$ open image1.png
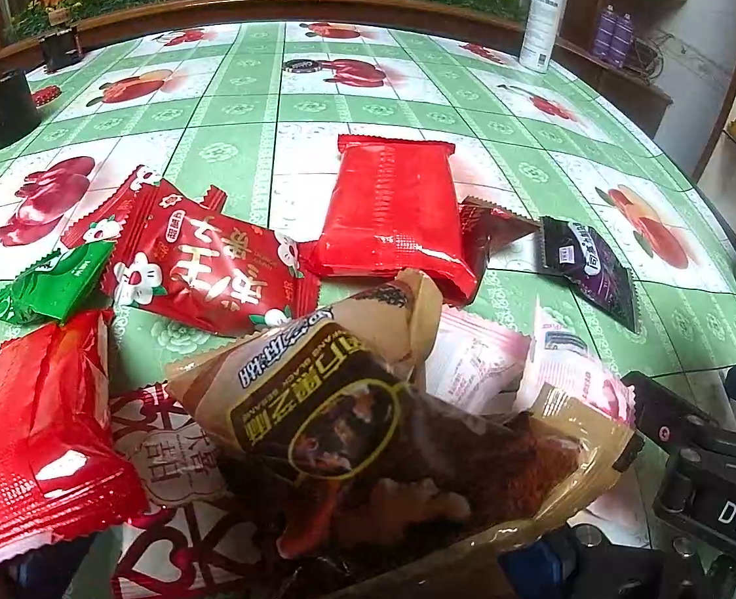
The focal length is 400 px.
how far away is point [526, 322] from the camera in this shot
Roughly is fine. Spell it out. sixteen centimetres
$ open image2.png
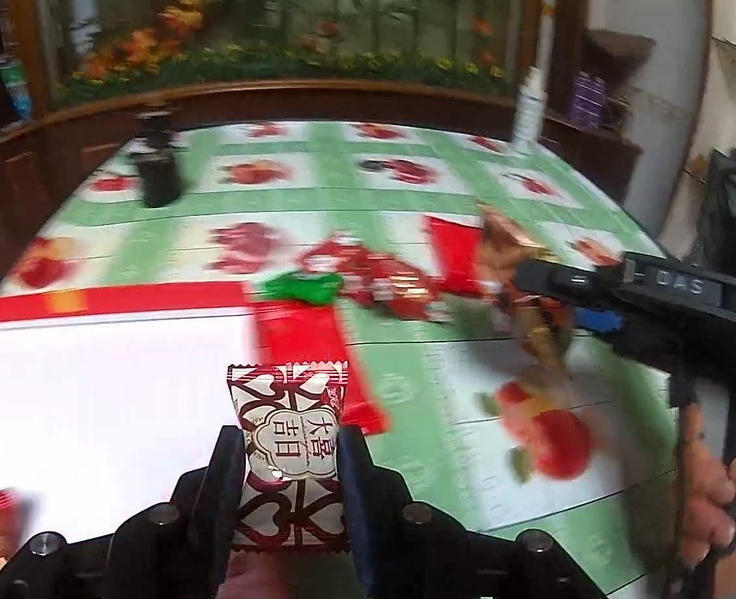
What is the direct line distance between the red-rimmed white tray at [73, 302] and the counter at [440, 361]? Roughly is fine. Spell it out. twenty-six centimetres
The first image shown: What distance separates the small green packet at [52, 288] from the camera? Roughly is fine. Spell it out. eleven centimetres
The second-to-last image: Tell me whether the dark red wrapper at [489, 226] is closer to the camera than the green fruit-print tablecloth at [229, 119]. yes
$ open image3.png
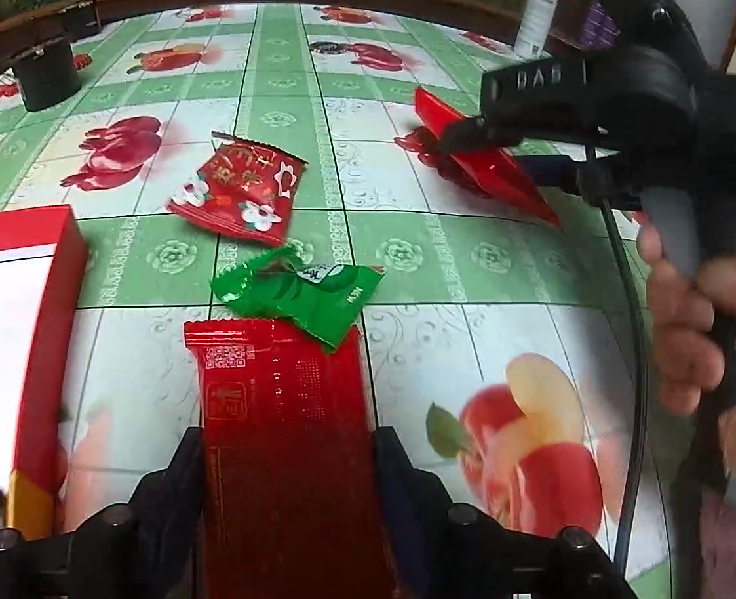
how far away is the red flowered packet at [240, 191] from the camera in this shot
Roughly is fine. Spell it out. eighteen centimetres
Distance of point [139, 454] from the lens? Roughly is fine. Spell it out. eleven centimetres
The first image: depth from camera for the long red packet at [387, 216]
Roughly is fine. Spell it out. fifteen centimetres
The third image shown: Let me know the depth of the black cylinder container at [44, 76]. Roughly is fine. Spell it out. twenty-two centimetres
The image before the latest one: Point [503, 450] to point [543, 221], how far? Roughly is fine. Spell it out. thirty-five centimetres
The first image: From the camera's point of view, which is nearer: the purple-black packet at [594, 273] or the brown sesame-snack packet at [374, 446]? the brown sesame-snack packet
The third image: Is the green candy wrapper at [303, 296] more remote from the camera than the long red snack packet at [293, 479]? yes
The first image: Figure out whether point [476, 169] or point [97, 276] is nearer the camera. point [97, 276]
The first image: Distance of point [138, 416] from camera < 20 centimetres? yes
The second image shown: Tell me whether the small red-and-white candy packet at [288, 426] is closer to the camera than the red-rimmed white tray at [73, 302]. yes
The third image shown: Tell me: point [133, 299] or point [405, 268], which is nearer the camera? point [133, 299]
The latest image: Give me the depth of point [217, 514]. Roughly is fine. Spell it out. nine centimetres
